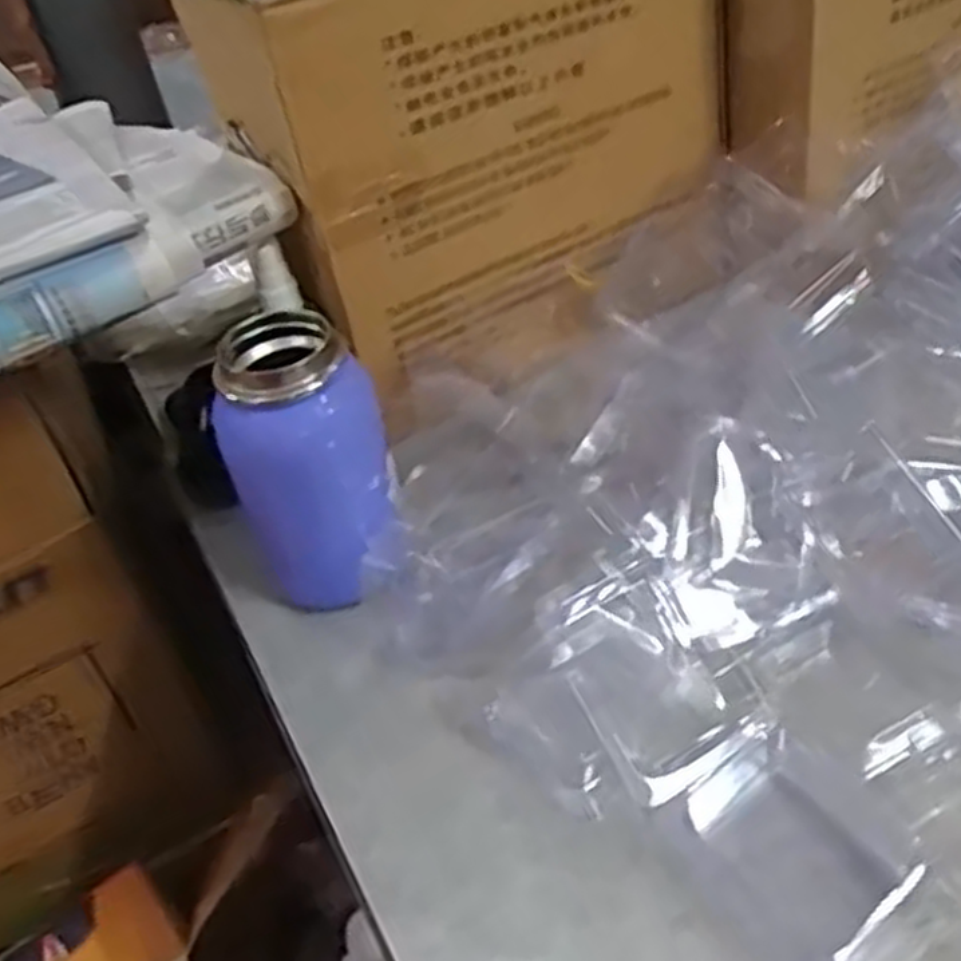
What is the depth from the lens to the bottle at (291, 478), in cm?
48.4
